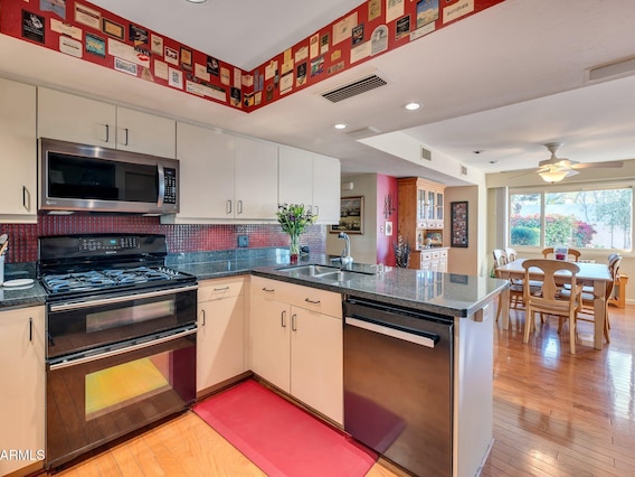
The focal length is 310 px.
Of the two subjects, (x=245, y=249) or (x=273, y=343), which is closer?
(x=273, y=343)

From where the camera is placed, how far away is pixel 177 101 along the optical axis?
2177 millimetres

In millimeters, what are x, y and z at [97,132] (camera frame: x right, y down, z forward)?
(-1451, -699, 2093)

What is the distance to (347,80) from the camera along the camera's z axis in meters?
1.82

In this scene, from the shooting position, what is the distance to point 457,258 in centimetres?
672

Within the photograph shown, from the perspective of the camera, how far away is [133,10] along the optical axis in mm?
1671

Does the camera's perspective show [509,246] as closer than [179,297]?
No

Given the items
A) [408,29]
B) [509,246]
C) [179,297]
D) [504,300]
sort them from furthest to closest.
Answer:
[509,246] > [504,300] > [179,297] > [408,29]

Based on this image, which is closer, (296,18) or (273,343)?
(296,18)

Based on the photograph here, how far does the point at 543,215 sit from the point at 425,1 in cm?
645

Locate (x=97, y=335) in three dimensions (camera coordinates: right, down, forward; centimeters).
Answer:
(-126, 55, 181)

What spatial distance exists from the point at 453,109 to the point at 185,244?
96.8 inches

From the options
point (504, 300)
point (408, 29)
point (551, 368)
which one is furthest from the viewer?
point (504, 300)

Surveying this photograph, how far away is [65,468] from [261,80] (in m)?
2.66

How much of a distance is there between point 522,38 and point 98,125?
247 cm

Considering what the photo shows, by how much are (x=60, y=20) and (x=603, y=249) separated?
7.83m

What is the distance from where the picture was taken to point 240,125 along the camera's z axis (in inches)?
106

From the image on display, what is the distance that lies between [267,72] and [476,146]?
3.42m

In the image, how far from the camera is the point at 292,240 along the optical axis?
3194mm

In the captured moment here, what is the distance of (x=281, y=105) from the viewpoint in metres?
2.24

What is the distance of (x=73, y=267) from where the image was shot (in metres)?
2.20

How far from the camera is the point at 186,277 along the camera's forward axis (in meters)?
2.21

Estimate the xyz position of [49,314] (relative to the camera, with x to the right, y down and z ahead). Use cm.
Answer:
(-140, 40, 167)
